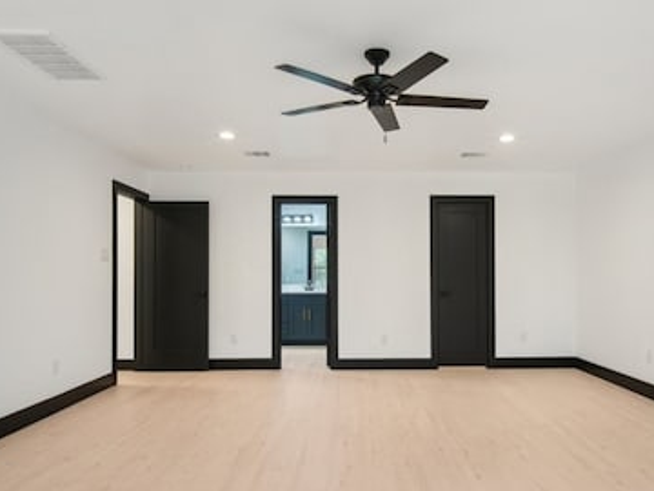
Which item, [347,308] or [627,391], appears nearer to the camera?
[627,391]

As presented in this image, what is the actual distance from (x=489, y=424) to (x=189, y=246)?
436cm

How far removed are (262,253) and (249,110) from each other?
2709mm

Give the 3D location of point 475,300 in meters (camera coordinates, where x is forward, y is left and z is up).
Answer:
(6.65, -2.03, -0.77)

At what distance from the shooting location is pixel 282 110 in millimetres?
4372

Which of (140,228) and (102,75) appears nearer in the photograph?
(102,75)

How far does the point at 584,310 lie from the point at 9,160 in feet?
21.0

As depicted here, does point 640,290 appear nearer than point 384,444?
No

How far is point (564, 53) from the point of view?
3.14 m

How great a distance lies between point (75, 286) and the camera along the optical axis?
5106 millimetres

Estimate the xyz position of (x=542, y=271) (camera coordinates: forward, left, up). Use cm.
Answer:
(658, -294, -37)

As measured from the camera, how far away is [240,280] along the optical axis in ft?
22.3

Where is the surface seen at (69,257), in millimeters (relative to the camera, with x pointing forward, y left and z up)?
(5023, 2428, -131)

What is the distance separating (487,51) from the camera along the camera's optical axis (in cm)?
314

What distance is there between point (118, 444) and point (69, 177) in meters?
2.63

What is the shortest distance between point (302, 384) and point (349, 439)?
2.08 meters

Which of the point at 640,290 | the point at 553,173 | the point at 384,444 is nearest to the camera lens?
the point at 384,444

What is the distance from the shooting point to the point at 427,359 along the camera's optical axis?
21.6ft

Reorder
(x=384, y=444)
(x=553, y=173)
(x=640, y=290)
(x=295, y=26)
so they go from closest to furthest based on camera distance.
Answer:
1. (x=295, y=26)
2. (x=384, y=444)
3. (x=640, y=290)
4. (x=553, y=173)

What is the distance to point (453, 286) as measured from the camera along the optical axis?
21.9 feet

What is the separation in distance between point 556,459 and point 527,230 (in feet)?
13.1

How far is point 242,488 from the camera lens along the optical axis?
2886 millimetres

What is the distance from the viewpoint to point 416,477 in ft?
9.71
